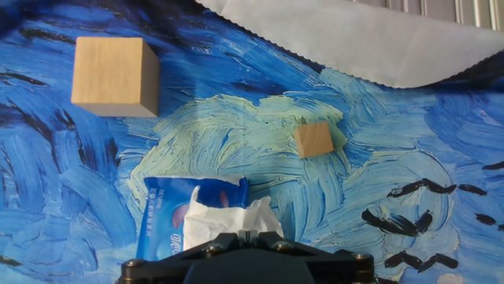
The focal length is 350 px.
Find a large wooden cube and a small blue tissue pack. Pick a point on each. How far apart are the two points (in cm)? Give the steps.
Large wooden cube: pixel (116, 75), depth ≈ 30.6 cm
Small blue tissue pack: pixel (161, 225), depth ≈ 29.7 cm
Gap across the image ≈ 13.3 cm
Depth gap = 30.6 − 29.7 = 0.9 cm
Straight-line distance = √(gap across the image² + depth gap²) = √(13.3² + 0.9²) = 13.3 cm
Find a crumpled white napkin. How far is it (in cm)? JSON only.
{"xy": [228, 222], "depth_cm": 29.0}
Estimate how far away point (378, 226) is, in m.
0.350
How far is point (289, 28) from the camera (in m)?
0.370
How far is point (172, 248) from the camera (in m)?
0.294
